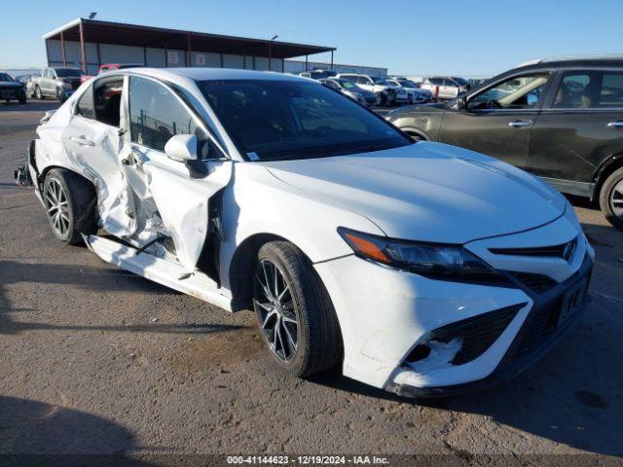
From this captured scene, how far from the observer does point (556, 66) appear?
19.6ft

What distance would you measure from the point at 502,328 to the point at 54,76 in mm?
29299

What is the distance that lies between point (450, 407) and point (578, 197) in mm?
5369

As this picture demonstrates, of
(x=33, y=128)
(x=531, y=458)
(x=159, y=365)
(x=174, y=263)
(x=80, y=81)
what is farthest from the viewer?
(x=80, y=81)

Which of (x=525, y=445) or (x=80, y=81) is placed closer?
(x=525, y=445)

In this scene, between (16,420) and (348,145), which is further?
(348,145)

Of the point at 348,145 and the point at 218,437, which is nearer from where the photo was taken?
the point at 218,437

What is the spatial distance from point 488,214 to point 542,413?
3.40ft

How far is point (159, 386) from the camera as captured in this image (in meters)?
2.83

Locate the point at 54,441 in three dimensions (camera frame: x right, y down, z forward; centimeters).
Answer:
(-118, 96, 239)

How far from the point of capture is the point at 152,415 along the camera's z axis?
102 inches

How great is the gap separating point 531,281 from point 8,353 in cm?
300

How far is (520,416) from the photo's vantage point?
2568 mm

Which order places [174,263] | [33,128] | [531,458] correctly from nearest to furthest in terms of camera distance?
1. [531,458]
2. [174,263]
3. [33,128]

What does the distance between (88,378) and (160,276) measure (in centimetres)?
91

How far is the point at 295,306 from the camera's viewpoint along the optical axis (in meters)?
2.61

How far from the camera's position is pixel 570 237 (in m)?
2.72

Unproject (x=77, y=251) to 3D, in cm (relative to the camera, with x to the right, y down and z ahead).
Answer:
(-218, 17, 482)

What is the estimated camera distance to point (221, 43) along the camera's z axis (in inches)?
1718

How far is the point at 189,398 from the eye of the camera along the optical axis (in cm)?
273

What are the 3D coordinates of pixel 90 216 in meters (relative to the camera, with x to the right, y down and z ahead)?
(-1.95, -0.15, 4.56)

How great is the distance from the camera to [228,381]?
2873mm

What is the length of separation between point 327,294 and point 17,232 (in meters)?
4.21
